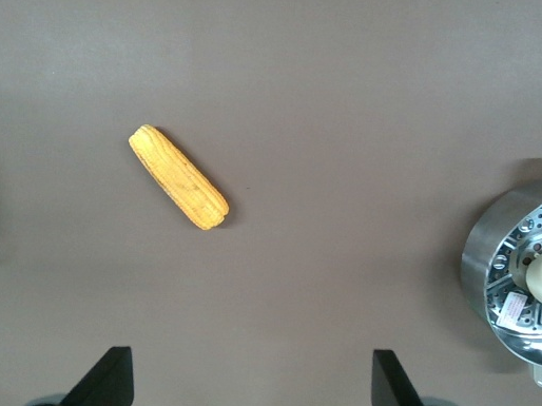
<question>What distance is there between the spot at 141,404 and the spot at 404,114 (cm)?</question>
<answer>About 57.9 centimeters.</answer>
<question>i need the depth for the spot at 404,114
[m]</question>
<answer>About 0.520 meters.</answer>
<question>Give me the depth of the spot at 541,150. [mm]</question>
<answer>About 519 millimeters.</answer>
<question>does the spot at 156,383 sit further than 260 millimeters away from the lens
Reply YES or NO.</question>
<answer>YES.</answer>
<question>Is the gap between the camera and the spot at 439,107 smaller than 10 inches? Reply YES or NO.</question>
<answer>NO.</answer>
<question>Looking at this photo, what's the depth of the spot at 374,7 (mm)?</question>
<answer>About 495 millimeters.</answer>
